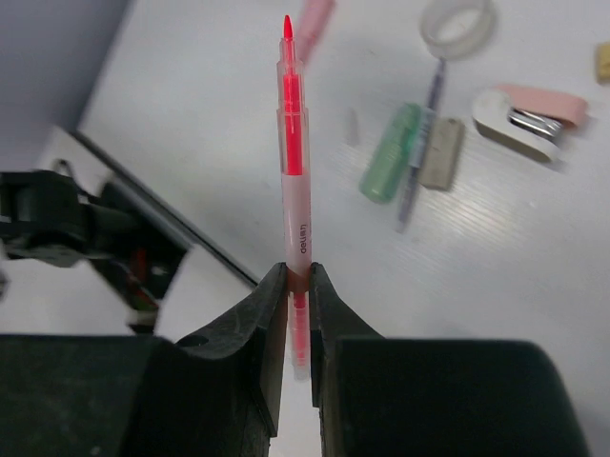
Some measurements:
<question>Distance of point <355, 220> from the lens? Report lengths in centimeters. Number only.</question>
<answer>32.5</answer>
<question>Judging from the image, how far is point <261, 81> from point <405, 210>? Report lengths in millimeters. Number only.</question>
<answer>219</answer>
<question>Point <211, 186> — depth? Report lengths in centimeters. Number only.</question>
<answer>42.1</answer>
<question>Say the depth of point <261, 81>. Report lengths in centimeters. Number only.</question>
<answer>40.3</answer>
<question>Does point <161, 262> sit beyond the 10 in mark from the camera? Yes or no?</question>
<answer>yes</answer>
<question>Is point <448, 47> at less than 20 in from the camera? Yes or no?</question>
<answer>yes</answer>
